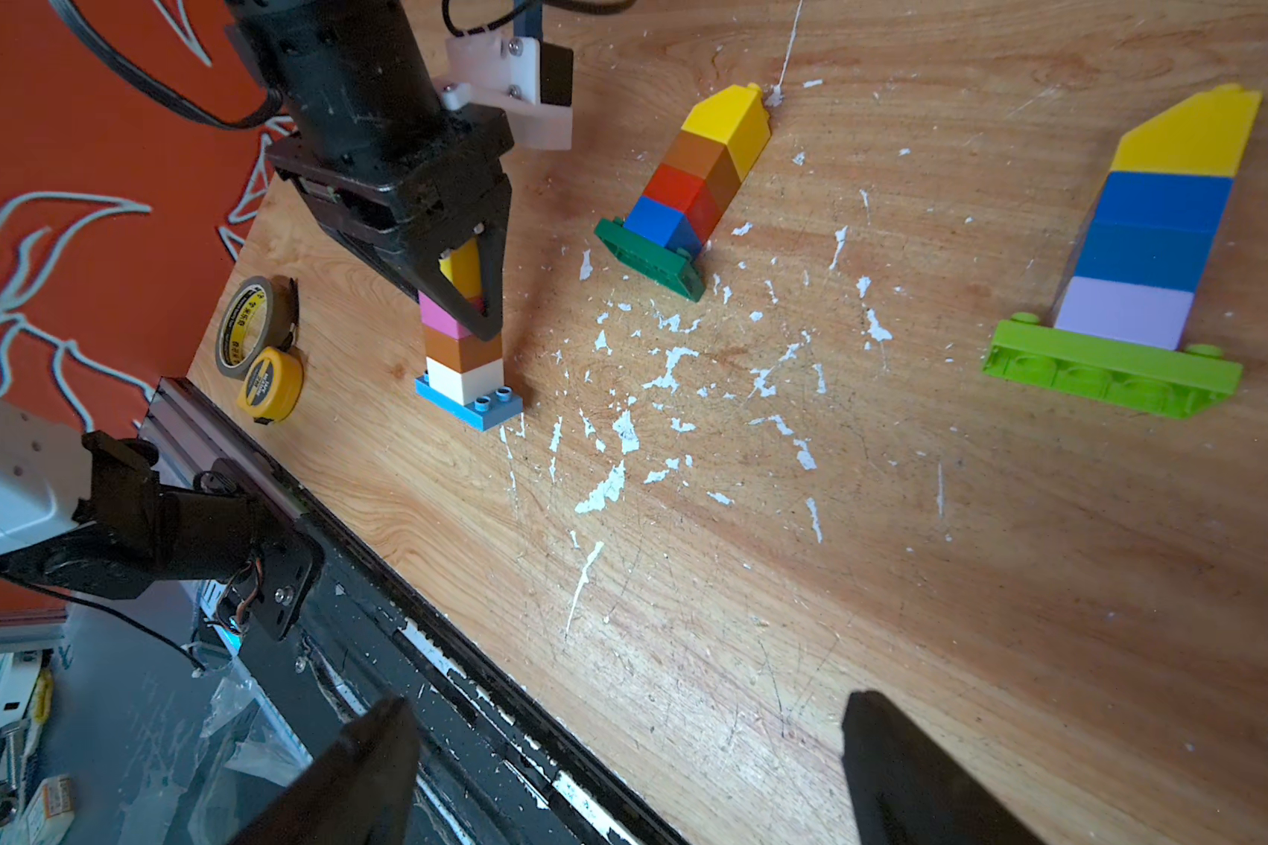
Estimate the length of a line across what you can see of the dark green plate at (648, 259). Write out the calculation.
True size ~ 6.9 cm
Edges: (596, 227), (704, 286)
Size in the image = sqrt((704 - 596)**2 + (286 - 227)**2) = 123 px
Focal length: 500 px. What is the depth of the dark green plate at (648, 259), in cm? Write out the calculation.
Distance from the camera = focal length * true size / size in the image = 500 * 6.9 / 123 = 28.0 cm
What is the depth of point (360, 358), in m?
0.42
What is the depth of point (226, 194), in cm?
59.5
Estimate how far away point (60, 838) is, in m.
0.47
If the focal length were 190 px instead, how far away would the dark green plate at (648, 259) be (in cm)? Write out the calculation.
Distance from the camera = focal length * true size / size in the image = 190 * 6.9 / 123 = 10.7 cm
